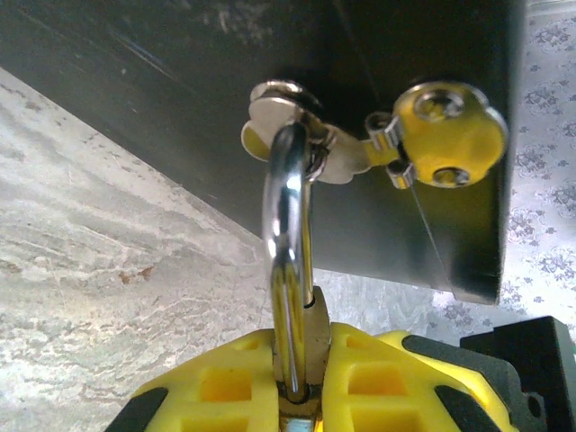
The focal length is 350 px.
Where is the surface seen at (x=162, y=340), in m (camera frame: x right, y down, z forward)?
(-0.046, 0.046, 0.130)

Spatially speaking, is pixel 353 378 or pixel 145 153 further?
pixel 145 153

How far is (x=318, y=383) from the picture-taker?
0.075 metres

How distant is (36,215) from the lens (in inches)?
3.50

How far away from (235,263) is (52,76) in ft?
0.325

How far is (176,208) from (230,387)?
0.072 m

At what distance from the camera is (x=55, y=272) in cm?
9.5

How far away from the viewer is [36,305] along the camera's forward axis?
0.092m

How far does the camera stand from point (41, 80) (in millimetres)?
80

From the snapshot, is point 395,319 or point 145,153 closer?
point 145,153

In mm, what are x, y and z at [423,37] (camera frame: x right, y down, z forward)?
(18, -24, 46)

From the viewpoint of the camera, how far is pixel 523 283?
55.0 cm

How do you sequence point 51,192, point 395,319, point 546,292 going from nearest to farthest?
point 51,192, point 395,319, point 546,292

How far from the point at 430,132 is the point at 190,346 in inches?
4.84

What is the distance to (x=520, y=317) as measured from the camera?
54.3cm

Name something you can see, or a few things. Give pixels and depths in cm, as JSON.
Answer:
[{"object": "shackle", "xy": [286, 269], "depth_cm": 6.3}]

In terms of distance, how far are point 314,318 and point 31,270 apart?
0.241 feet

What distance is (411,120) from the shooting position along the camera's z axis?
0.060m
